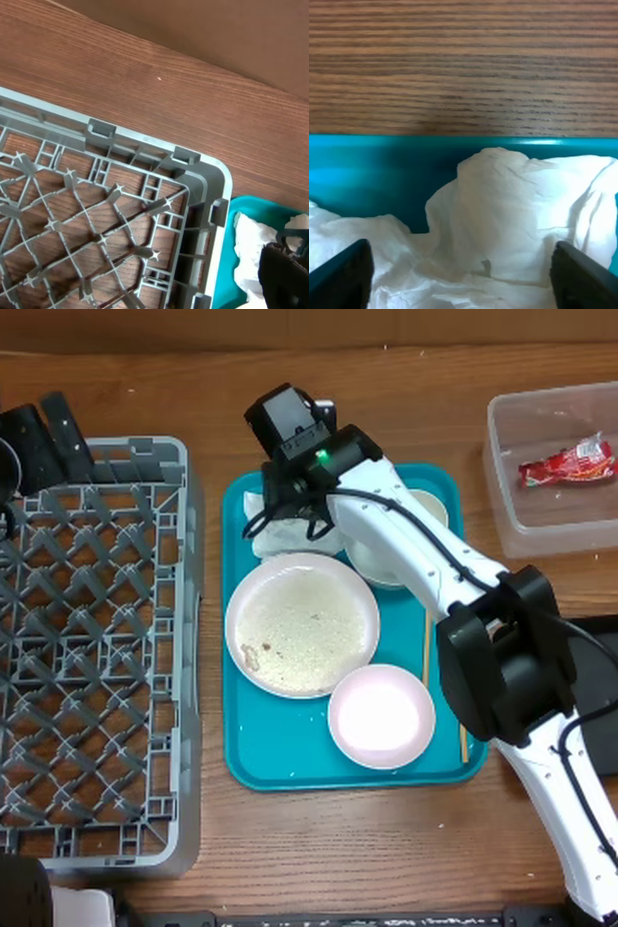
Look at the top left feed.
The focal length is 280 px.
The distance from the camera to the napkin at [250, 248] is 38.1cm.
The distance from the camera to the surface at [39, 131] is 33.1cm.
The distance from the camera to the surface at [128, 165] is 37.3cm.
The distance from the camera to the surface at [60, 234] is 33.2cm.
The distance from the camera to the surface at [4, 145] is 35.0cm.
